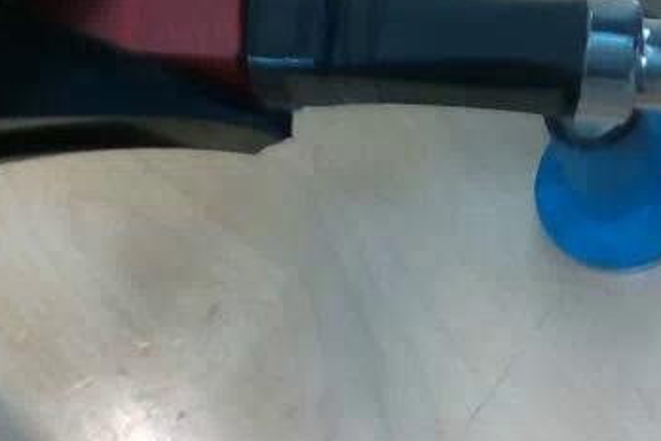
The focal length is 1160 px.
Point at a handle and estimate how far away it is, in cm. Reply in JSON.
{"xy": [337, 37], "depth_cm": 24.0}
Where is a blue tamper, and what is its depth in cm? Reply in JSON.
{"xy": [620, 194], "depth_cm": 31.4}
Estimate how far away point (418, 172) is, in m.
0.369
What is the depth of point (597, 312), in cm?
34.6
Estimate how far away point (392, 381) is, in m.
0.356
